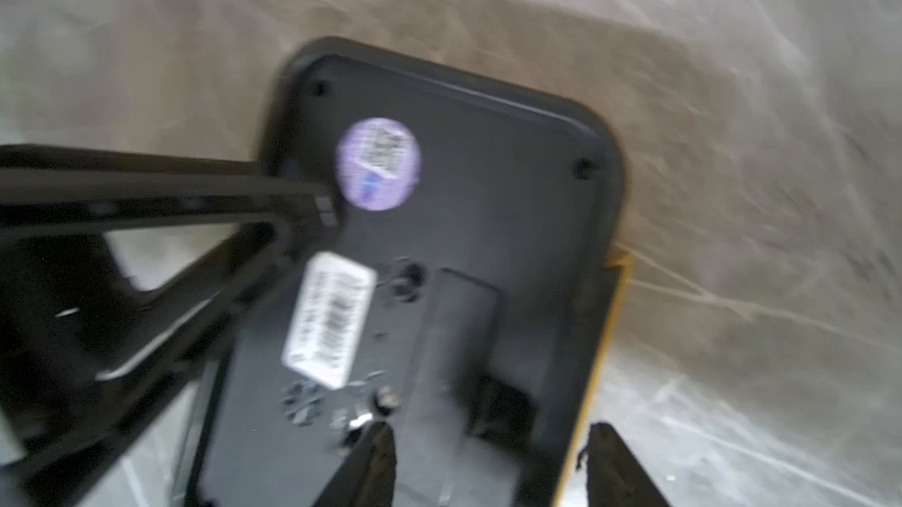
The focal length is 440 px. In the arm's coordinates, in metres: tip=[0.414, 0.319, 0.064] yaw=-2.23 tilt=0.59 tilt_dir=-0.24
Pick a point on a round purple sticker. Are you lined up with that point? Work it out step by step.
Round purple sticker: pixel (377, 156)
Spot straight below the gripper: (504, 420)
Gap right in the picture ≈ -0.034 m
Gap up in the picture ≈ 0.062 m
Picture right, in the arm's axes = (cos(yaw), sin(yaw)) = (cos(-2.23), sin(-2.23)) = (-0.612, -0.790)
Picture up, in the arm's axes = (-sin(yaw), cos(yaw)) = (0.790, -0.612)
Move = gap right · picture right + gap up · picture up = -0.034 · (-0.612, -0.790) + 0.062 · (0.790, -0.612) = (0.070, -0.011) m
Target = tip + move = (0.414, 0.319) + (0.070, -0.011) = (0.484, 0.308) m
Distance to move = √(0.070² + (-0.011)²) = 0.071 m
Lined up (within 0.02 m)? 0.071 ≥ 0.02, so no
